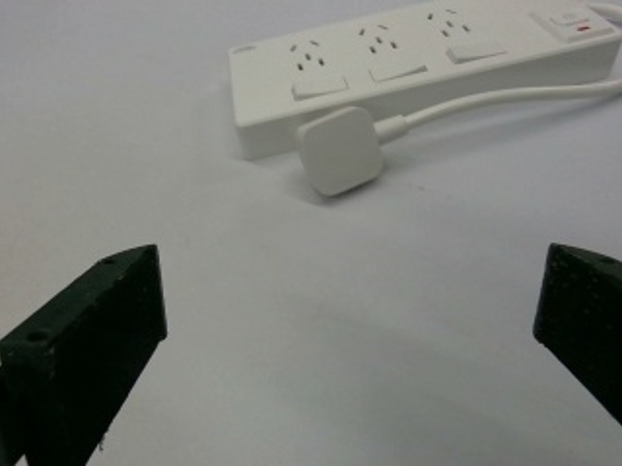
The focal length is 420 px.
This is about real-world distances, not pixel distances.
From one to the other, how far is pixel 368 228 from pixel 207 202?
0.087 meters

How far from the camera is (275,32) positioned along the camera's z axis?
0.330m

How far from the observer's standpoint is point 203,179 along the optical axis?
23.6cm

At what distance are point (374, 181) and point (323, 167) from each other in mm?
31

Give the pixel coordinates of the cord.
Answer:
[519, 92]

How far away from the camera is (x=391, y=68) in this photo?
0.760 feet

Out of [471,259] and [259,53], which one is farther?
[259,53]

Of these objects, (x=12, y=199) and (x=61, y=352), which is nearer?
(x=61, y=352)

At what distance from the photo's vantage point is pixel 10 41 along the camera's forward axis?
394 millimetres

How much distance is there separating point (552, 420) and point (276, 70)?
217 millimetres

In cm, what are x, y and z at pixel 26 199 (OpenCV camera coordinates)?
(-16.9, -2.0, 24.7)

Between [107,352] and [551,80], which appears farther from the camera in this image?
[551,80]

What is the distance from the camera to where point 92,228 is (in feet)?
0.737

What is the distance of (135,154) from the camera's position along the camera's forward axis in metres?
0.259

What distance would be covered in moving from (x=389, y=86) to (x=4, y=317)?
22.1 centimetres

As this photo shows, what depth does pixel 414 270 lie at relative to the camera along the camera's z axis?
181 millimetres

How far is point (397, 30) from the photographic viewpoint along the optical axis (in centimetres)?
25.8

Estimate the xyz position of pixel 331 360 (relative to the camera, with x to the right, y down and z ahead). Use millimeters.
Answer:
(8, 49, 161)
